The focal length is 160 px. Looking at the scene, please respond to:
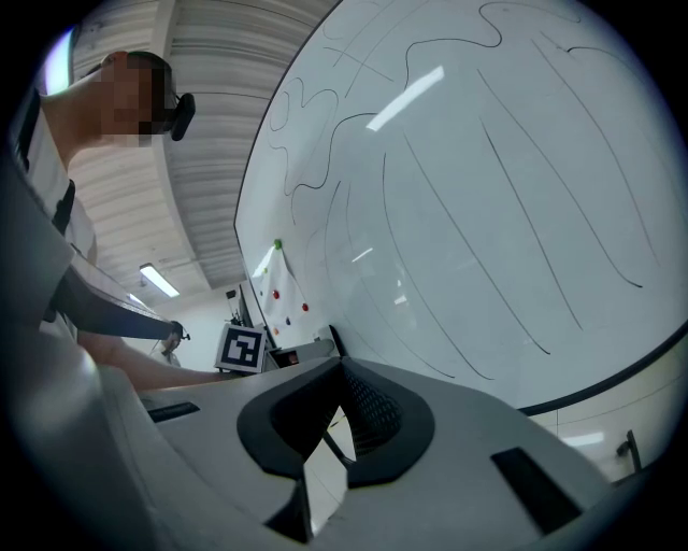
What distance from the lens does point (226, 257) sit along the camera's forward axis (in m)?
2.81

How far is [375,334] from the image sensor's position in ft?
0.84

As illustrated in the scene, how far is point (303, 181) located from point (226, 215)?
8.374 feet

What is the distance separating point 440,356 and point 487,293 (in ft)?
0.34

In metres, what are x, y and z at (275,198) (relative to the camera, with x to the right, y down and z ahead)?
(-0.187, -0.207, 0.395)

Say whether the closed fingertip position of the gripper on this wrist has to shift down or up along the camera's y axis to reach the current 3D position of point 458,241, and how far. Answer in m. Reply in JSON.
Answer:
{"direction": "up", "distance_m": 0.089}

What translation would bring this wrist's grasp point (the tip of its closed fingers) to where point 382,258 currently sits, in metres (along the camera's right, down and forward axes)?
(0.058, -0.076, 0.114)

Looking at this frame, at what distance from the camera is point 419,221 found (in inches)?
6.87

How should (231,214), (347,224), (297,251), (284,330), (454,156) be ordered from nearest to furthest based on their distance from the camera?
(454,156), (347,224), (297,251), (284,330), (231,214)

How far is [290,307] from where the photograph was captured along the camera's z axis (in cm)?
45.1

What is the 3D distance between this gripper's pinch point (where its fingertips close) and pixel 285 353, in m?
0.17

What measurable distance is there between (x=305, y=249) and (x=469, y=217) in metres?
0.29

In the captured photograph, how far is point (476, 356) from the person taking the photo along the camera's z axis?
6.00 inches

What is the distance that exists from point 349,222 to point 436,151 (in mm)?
152

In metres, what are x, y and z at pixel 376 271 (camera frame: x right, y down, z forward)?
(0.046, -0.005, 0.231)

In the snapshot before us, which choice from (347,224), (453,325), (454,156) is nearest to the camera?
(454,156)

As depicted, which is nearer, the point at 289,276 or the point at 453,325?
the point at 453,325

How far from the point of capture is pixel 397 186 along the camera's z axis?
0.18 metres

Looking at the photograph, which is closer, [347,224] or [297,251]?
[347,224]

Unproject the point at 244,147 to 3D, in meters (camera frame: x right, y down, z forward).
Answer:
(-1.125, -1.427, 1.366)

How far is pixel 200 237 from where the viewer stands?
205.5cm

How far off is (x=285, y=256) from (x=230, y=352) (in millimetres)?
274

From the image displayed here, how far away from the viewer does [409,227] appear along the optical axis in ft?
0.61

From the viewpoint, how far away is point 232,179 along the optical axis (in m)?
1.63

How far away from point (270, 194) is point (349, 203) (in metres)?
0.31

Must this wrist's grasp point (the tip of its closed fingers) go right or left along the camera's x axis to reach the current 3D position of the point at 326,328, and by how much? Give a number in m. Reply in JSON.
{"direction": "left", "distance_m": 0.030}

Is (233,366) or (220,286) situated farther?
(220,286)
